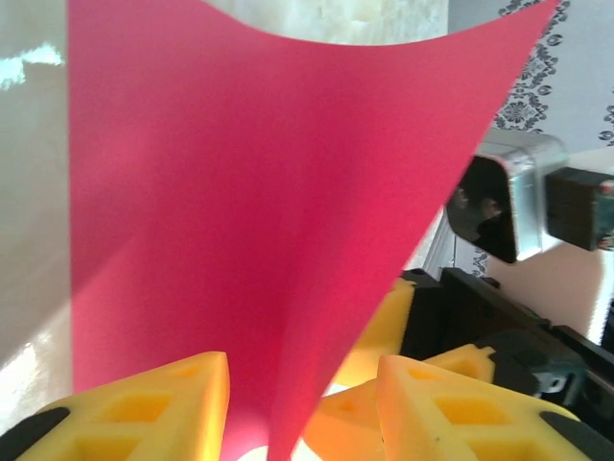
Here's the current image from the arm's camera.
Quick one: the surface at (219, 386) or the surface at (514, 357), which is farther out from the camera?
The surface at (514, 357) sits farther back.
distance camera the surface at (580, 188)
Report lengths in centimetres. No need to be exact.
Roughly 10 cm.
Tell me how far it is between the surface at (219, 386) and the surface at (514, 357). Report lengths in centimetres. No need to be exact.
Estimated: 8 cm.
